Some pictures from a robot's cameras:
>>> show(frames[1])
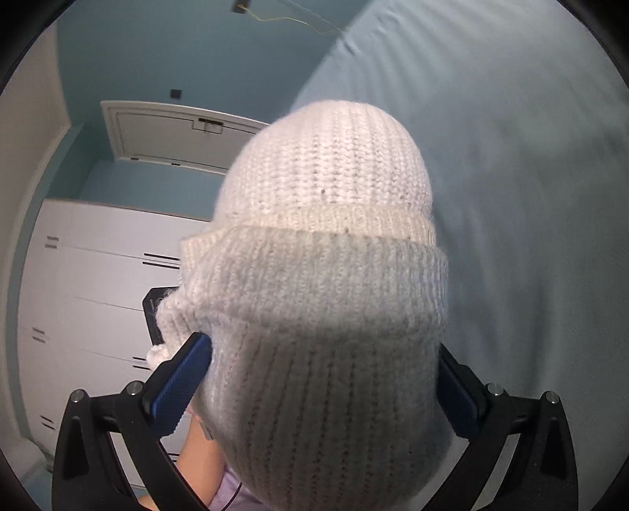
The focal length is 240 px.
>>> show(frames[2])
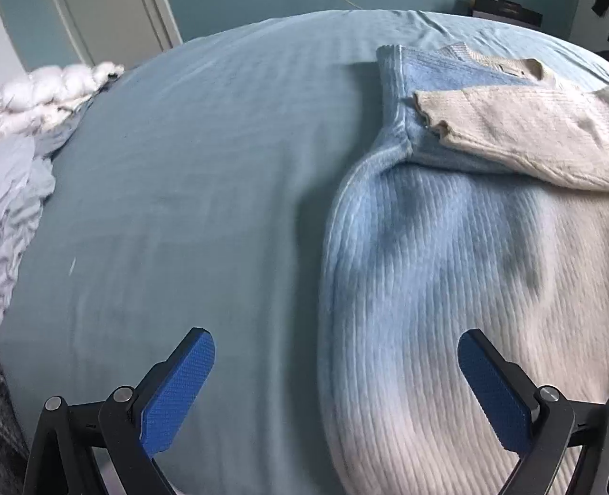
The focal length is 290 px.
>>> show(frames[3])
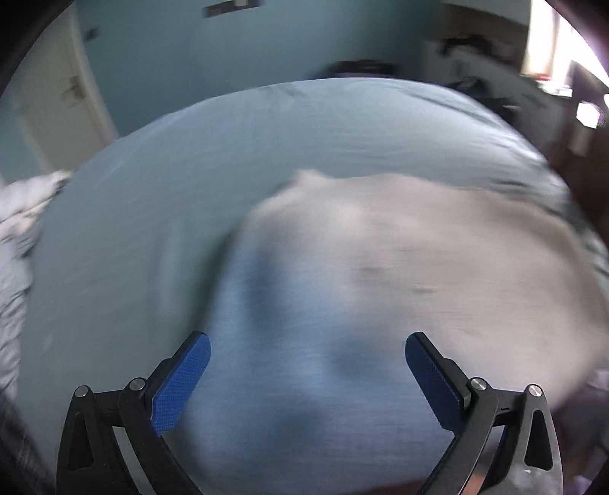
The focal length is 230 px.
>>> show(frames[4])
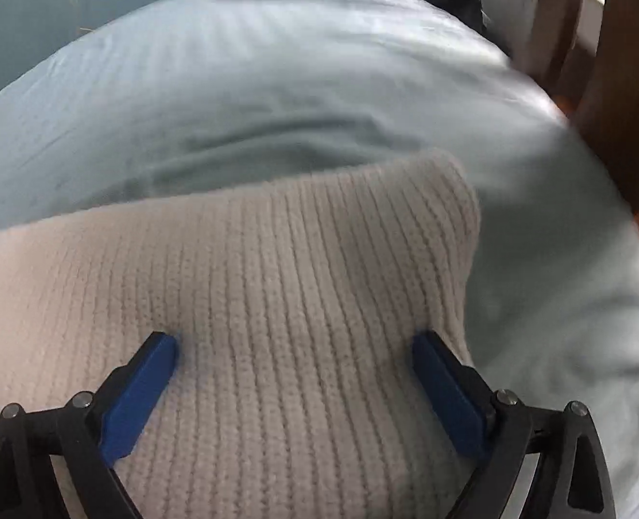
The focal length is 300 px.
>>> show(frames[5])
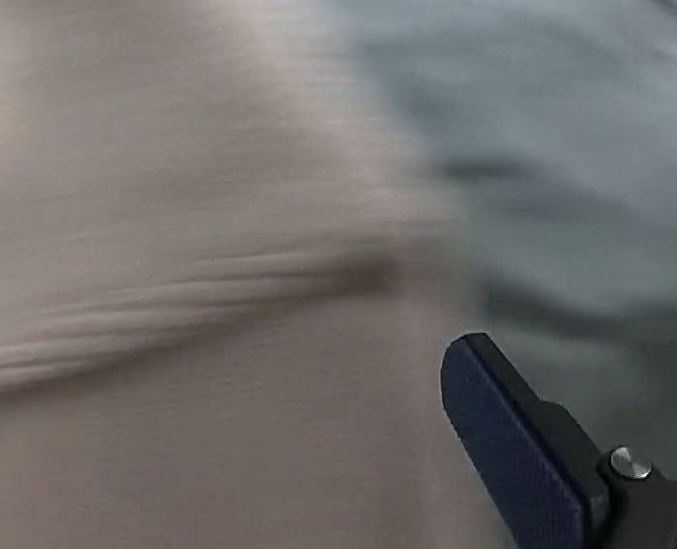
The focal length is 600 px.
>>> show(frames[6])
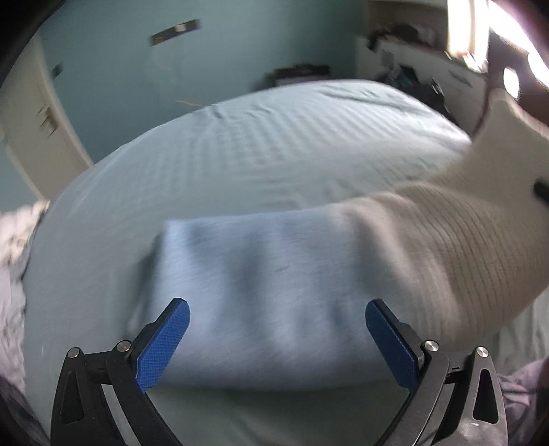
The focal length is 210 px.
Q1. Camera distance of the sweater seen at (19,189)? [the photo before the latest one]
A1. 22.7 centimetres

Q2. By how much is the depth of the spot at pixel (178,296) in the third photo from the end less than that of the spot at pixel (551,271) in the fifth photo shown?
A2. 16.6 centimetres

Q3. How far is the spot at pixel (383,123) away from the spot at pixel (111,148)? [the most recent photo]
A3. 179.9 centimetres

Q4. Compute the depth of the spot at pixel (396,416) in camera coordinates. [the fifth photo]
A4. 25.2 centimetres

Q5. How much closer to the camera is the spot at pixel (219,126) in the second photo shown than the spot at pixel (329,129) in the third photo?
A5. 7.4 centimetres

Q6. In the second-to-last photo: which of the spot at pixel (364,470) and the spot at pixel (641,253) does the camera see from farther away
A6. The spot at pixel (641,253)

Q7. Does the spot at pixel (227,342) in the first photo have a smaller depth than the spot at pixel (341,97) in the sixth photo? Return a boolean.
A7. True

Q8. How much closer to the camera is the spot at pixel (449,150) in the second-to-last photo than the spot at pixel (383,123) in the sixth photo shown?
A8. 14.5 centimetres

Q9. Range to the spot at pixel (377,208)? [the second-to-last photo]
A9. 26.8 centimetres

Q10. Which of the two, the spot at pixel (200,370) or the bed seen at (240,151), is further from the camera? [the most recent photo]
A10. The bed seen at (240,151)

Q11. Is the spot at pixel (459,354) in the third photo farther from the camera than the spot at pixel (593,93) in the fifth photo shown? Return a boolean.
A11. False

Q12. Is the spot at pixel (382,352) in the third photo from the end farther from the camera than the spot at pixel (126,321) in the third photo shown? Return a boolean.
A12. False

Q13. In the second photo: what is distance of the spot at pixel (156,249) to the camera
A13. 27.0 centimetres

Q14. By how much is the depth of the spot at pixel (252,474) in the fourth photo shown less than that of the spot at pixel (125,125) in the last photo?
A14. 101.2 centimetres

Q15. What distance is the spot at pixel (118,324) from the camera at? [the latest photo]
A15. 21.1 centimetres

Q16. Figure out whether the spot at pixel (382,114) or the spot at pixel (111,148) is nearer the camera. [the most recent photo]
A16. The spot at pixel (382,114)

